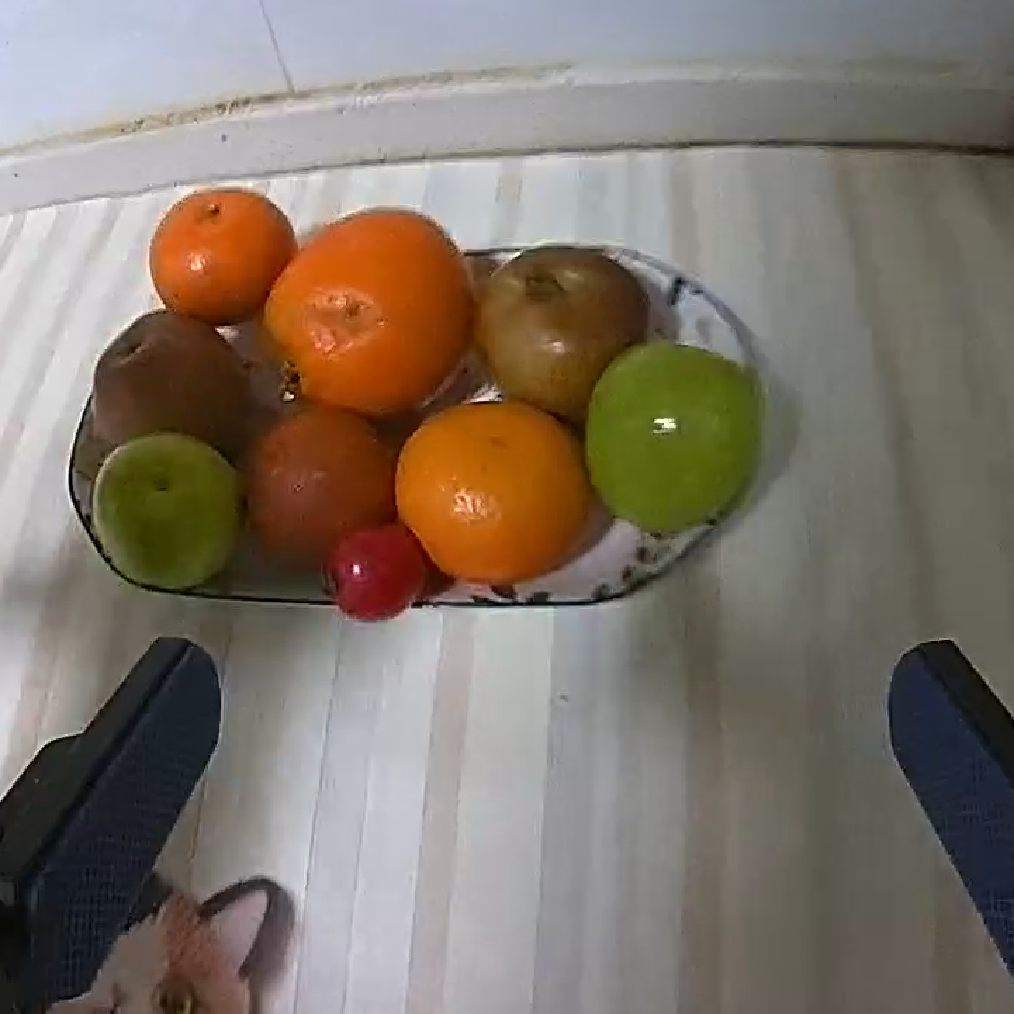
<question>How broad is the glossy red fruit? (Unit: cm) Answer in JSON.</question>
<answer>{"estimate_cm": 3.1}</answer>
<question>Set the gripper width for the big orange at pixel x=373, y=304: how wide is it? (Unit: cm) Answer in JSON.</question>
<answer>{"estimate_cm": 7.2}</answer>
<question>How wide is the green apple at pixel x=670, y=411 from the gripper's point of view? (Unit: cm) Answer in JSON.</question>
<answer>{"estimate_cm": 5.4}</answer>
<question>Along the viewing direction, how far away is the glossy red fruit? (Unit: cm) Answer in JSON.</question>
<answer>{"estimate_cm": 25.8}</answer>
